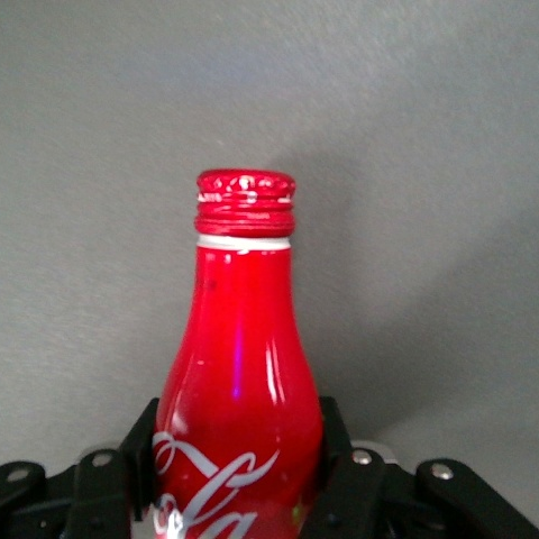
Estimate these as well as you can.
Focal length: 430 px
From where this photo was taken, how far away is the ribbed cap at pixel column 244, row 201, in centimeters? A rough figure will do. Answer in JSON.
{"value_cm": 11}
